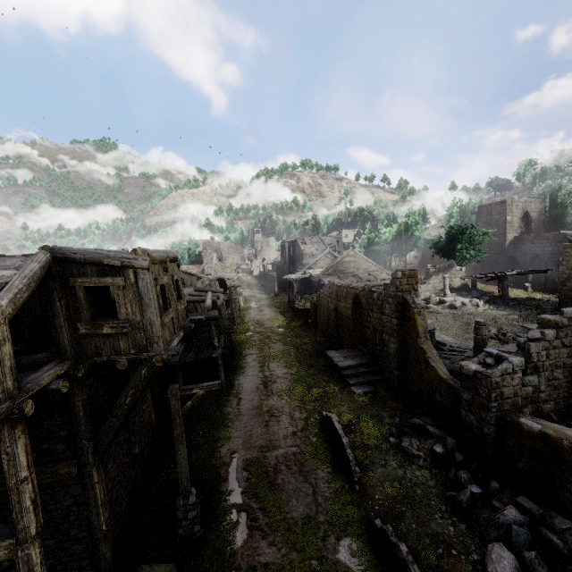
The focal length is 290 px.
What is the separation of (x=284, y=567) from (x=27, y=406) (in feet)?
25.2

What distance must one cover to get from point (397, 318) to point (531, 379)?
19.1 feet

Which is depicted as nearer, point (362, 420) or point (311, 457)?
point (311, 457)

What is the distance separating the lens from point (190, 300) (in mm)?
19250

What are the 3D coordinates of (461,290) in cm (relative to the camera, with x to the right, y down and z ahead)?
(1962, 55, 3195)

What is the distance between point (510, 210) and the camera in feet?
115

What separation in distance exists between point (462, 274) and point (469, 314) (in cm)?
854

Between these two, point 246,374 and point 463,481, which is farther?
point 246,374

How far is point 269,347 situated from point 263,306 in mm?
21555

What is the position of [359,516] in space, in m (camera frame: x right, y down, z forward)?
(2.35, 7.35, 9.13)

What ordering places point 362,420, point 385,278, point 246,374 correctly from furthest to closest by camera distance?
point 385,278, point 246,374, point 362,420

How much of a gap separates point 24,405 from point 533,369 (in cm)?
1525

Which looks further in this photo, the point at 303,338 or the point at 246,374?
the point at 303,338

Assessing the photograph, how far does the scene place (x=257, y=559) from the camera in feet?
26.4

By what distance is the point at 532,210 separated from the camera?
3575 centimetres

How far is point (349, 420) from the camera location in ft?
45.9

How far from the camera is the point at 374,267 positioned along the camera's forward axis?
3553 cm

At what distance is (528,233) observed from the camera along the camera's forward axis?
36188mm

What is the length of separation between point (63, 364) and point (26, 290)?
2121mm

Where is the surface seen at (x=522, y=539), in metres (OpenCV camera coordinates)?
(6.57, 7.04, 7.95)

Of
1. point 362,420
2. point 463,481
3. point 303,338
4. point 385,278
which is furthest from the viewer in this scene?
point 385,278

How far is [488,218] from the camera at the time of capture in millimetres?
37344

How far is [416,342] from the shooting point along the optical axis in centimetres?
1420
